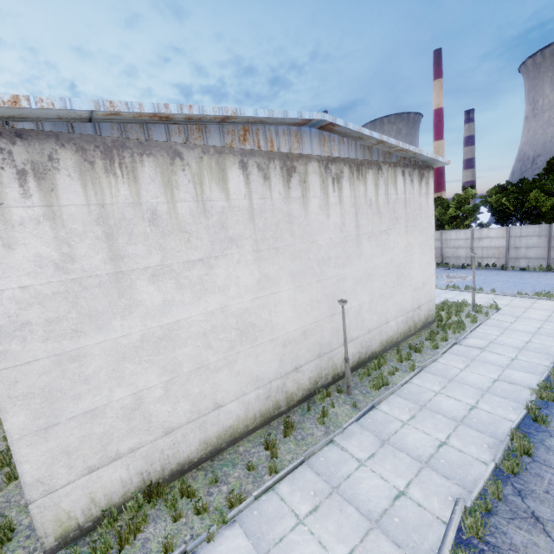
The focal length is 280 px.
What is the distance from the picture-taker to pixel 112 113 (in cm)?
515

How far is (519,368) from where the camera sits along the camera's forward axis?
389 inches

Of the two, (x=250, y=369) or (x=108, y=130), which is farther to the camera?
(x=250, y=369)

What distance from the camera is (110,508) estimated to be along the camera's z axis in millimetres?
6027

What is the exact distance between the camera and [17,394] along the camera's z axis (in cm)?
499

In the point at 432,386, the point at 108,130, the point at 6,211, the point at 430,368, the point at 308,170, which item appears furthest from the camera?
the point at 430,368

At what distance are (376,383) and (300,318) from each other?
3.54 m

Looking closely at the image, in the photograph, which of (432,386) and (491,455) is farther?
(432,386)

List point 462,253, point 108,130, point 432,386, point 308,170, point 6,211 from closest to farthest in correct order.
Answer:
point 6,211
point 108,130
point 308,170
point 432,386
point 462,253

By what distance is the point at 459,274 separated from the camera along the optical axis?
24875 mm

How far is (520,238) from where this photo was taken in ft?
80.0

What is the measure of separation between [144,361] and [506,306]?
18.8 meters

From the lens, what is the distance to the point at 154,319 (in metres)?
6.30

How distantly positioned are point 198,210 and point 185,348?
3.37m

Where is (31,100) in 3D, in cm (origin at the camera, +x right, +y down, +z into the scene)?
(-389, -279, 439)

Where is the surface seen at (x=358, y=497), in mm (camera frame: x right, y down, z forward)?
(1753, 4722, 5938)

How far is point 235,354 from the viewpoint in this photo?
7.63 metres

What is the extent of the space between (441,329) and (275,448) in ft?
34.8

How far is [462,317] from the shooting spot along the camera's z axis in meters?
15.1

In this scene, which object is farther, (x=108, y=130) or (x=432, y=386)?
(x=432, y=386)

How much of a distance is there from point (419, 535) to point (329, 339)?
5.45 metres

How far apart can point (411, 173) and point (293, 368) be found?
9965mm

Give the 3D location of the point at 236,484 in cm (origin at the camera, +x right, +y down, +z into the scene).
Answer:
(-96, 492, 657)
